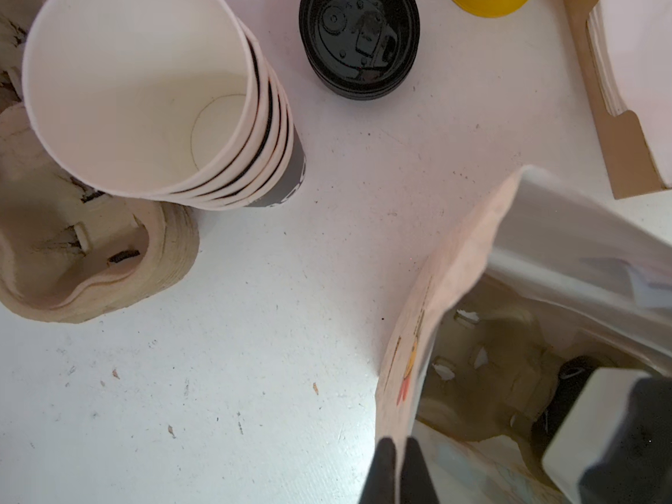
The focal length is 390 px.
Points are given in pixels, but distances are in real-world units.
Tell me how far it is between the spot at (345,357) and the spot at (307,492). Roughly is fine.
110 mm or so.
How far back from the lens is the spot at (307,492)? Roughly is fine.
Around 338 mm.
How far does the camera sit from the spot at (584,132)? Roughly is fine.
Roughly 311 mm.
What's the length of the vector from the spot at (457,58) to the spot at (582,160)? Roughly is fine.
It's about 138 mm.
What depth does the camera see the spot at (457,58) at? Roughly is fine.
I'd say 324 mm.
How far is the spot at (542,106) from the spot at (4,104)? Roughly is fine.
I'd say 405 mm.
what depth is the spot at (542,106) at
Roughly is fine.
It's roughly 315 mm from the lens.
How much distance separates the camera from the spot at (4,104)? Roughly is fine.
Estimated at 302 mm.
